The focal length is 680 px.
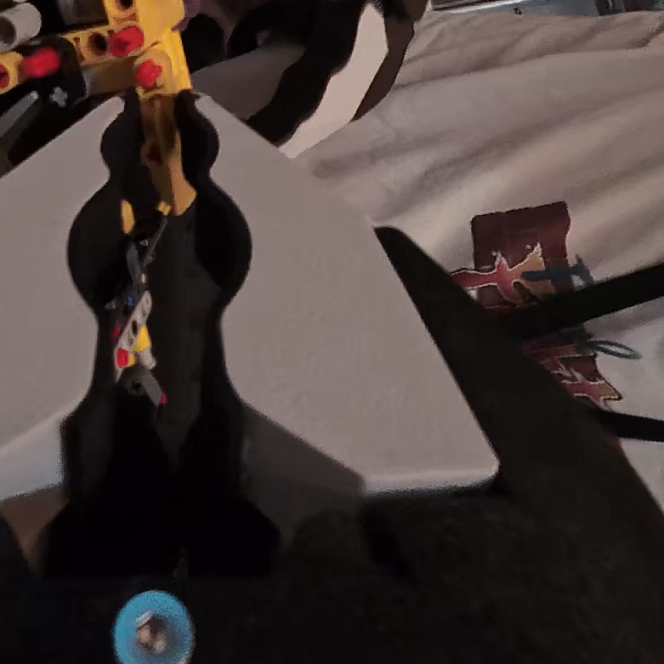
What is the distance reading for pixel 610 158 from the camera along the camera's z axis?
0.44 meters

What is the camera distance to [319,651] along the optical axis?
0.06 metres

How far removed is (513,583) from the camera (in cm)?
6.8

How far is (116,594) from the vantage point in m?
0.06

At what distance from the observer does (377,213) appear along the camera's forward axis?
44.2 centimetres

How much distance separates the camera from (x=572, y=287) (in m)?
0.42

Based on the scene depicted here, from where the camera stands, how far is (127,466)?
0.22 meters

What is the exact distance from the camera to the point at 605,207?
432 mm
